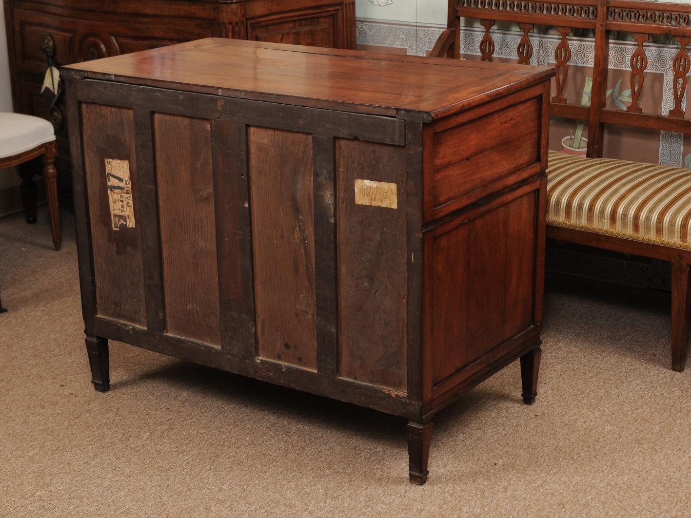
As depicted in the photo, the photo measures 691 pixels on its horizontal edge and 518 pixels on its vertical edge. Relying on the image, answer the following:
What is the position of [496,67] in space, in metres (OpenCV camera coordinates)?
(0.38, -0.48, 2.46)

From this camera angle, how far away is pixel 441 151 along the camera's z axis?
6.93 ft

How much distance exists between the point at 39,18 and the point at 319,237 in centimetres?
230

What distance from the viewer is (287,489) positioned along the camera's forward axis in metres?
2.31

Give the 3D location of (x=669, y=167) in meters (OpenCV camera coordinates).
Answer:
(1.02, -0.29, 3.10)

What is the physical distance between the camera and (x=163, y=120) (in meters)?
2.43

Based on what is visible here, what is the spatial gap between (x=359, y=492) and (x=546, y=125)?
39.1 inches

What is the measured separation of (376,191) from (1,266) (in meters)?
2.14

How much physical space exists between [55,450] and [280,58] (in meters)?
1.17

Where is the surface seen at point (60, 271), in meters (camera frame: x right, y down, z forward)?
(-1.07, 0.05, 3.73)

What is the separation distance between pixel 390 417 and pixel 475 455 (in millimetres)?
291

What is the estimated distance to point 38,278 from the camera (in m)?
3.65

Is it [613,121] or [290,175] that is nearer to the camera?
[290,175]

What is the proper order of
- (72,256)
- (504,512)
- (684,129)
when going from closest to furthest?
(504,512)
(684,129)
(72,256)

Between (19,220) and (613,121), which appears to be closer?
(613,121)

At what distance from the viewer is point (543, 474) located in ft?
7.68

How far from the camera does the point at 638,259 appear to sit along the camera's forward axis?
3.44 metres

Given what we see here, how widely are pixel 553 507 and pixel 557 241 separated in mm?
1533

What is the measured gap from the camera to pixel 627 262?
3447 millimetres

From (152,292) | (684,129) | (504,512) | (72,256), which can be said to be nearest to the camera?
(504,512)

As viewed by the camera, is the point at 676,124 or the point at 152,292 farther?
the point at 676,124

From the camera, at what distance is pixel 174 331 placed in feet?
8.56

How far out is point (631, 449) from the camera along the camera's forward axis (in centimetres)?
245
